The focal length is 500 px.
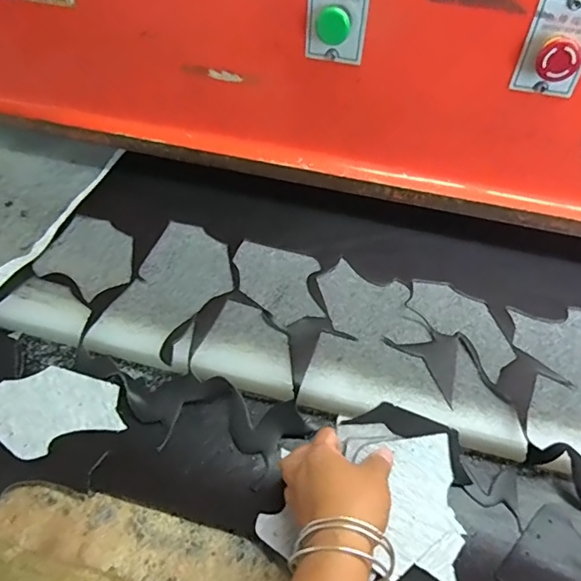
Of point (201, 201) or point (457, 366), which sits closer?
point (457, 366)

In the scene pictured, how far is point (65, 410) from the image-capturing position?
496mm

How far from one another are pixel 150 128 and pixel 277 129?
0.547 feet

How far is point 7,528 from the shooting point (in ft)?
1.368

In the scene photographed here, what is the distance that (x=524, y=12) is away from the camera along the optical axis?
460 mm

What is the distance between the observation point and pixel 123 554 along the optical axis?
0.406 m

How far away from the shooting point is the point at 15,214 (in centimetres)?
63.6

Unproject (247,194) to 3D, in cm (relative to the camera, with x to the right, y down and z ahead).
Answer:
(-5.7, -12.6, 65.8)

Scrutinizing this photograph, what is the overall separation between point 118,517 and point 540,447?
0.376 m

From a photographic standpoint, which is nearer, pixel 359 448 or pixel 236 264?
pixel 359 448

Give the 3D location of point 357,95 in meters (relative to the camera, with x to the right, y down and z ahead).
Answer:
(0.074, -0.216, 0.552)

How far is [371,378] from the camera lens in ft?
1.645

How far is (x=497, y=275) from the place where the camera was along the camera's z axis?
589mm

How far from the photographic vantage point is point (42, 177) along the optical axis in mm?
678

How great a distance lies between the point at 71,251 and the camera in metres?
0.596

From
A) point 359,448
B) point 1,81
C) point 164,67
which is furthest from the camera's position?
point 1,81

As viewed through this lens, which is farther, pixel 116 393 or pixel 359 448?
pixel 116 393

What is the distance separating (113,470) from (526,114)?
0.544 metres

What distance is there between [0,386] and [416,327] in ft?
1.417

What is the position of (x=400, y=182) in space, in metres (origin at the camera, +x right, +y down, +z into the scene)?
(0.133, -0.130, 0.602)

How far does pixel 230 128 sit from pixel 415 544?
494 millimetres

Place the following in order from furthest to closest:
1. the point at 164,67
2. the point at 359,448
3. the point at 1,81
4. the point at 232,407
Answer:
the point at 1,81
the point at 164,67
the point at 232,407
the point at 359,448

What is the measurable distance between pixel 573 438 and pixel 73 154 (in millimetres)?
731
